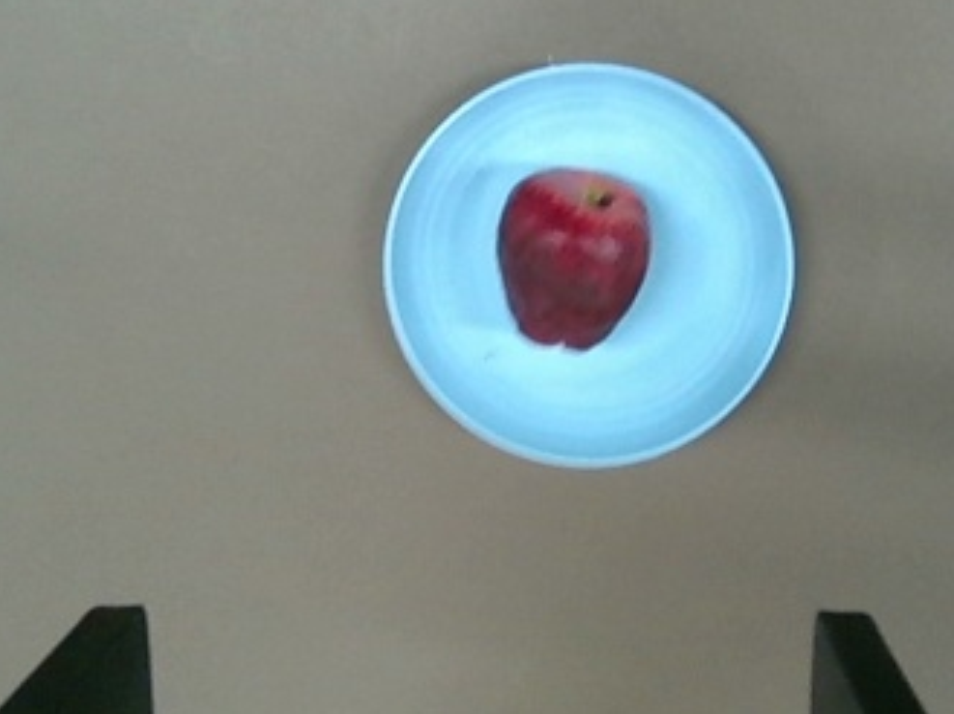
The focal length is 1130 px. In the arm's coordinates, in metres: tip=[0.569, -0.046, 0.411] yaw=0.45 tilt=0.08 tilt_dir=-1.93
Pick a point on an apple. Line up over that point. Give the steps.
Apple: at (575, 259)
Going straight down, the gripper lands at: (572, 286)
Error right in the image ≈ 0.001 m
Error up in the image ≈ 0.012 m
Image right, in the arm's axes = (cos(yaw), sin(yaw)) = (cos(0.45), sin(0.45)) = (0.900, 0.435)
Image up, in the arm's axes = (-sin(yaw), cos(yaw)) = (-0.435, 0.900)
Move = error right * image right + error up * image up = 0.001 * (0.900, 0.435) + 0.012 * (-0.435, 0.900) = (-0.004, 0.011) m
Goal = tip + move = (0.569, -0.046) + (-0.004, 0.011) = (0.565, -0.035) m
Distance to move = sqrt((-0.004)^2 + 0.011^2) = 0.012 m
Lined up already (within 0.02 m)? 0.012 < 0.02, so yes
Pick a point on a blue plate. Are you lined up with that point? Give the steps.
Blue plate: at (708, 271)
Going straight down, the gripper lands at: (572, 286)
Error right in the image ≈ 0.066 m
Error up in the image ≈ -0.006 m
Image right, in the arm's axes = (cos(yaw), sin(yaw)) = (cos(0.45), sin(0.45)) = (0.900, 0.435)
Image up, in the arm's axes = (-sin(yaw), cos(yaw)) = (-0.435, 0.900)
Move = error right * image right + error up * image up = 0.066 * (0.900, 0.435) + (-0.006) * (-0.435, 0.900) = (0.062, 0.023) m
Goal = tip + move = (0.569, -0.046) + (0.062, 0.023) = (0.631, -0.023) m
Distance to move = sqrt(0.062^2 + 0.023^2) = 0.066 m
Lined up (within 0.02 m)? 0.066 >= 0.02, so no
